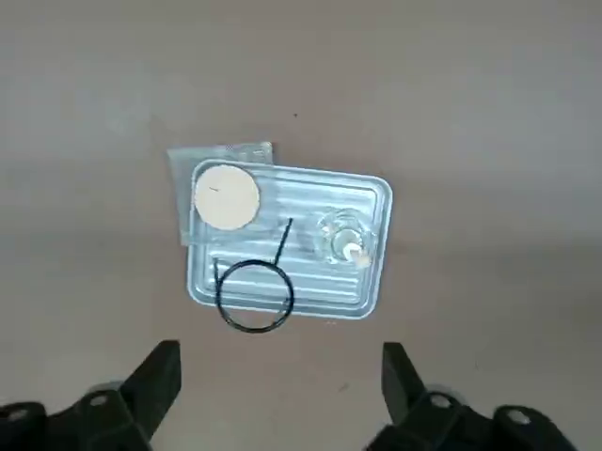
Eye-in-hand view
Find the real distance, not the image one, between pixel <469, 422> and pixel <383, 55>. Report lengths in centimeters. No need to be exact.
The distance is about 44 centimetres.
Find the real distance, not the image one, between pixel <202, 85> and pixel <57, 292>. Report lengths in centimeters. No need to be exact.
The distance is about 35 centimetres.
Find the real distance, not the image one, between pixel <526, 420> and pixel <388, 376>. Report lengths in centimeters. No need to be exact.
The distance is about 5 centimetres.
